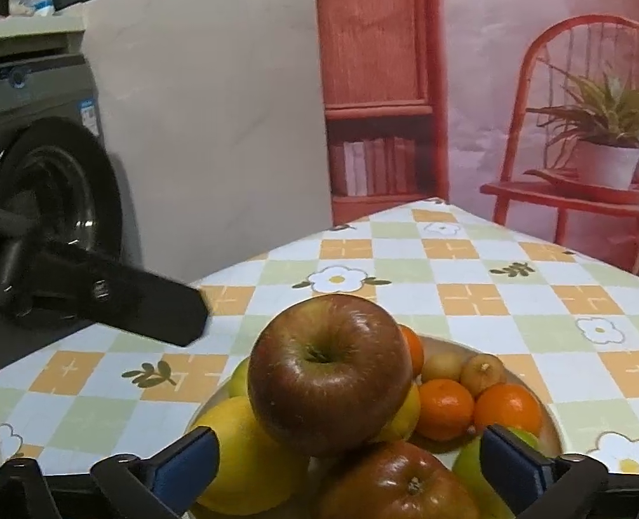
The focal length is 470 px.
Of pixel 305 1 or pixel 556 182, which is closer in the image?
pixel 556 182

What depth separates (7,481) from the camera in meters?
0.069

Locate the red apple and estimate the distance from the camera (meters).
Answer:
[329, 373], 0.160 meters

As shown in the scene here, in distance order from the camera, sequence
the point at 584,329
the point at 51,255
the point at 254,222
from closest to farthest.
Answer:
the point at 51,255 < the point at 584,329 < the point at 254,222

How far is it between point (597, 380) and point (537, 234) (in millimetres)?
624

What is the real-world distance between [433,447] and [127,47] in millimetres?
1203

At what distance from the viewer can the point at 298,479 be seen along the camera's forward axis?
194 mm

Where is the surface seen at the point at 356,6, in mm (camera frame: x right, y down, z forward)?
(54, -427, 712)

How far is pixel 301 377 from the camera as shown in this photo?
0.528ft

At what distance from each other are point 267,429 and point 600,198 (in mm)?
843

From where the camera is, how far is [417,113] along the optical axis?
2.543 ft

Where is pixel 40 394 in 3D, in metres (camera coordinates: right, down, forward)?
(-0.216, 0.096, 0.307)

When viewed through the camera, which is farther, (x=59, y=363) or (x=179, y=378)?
(x=59, y=363)

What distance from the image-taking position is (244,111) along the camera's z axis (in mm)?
1111

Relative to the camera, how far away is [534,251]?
474 millimetres

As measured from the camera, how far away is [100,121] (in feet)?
3.794

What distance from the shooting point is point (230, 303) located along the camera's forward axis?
411 mm

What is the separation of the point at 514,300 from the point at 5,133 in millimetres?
956
